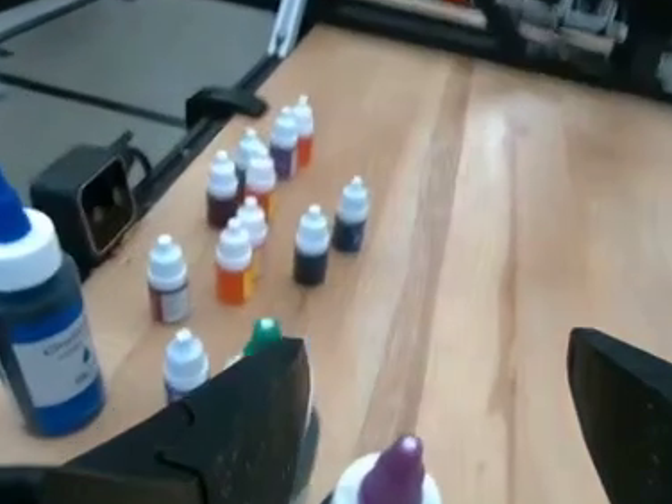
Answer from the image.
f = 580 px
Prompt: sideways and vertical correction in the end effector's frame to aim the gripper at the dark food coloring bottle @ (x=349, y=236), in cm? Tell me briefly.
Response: The gripper should go 3.3 cm left and 5.8 cm down.

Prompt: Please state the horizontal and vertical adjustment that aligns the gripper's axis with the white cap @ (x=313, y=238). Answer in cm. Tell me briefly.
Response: Shift 4.9 cm left and 4.6 cm down.

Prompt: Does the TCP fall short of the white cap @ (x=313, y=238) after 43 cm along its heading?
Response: No.

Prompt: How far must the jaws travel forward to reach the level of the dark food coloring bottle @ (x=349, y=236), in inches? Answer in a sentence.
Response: The axial distance from the jaws to the dark food coloring bottle @ (x=349, y=236) is 9.2 in.

